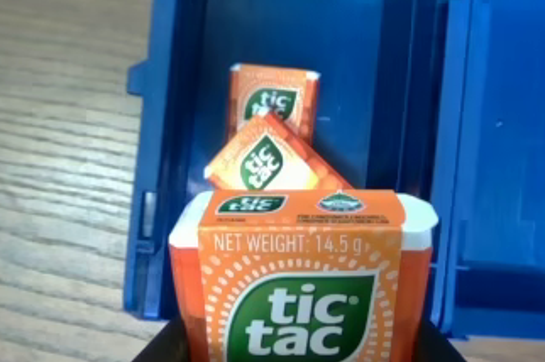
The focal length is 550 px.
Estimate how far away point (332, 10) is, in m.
0.247
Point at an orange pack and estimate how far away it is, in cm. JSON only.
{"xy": [300, 264], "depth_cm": 6.7}
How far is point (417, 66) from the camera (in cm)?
19.3
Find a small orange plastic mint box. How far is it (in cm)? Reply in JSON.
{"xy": [271, 88], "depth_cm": 21.1}
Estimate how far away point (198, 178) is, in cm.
23.2
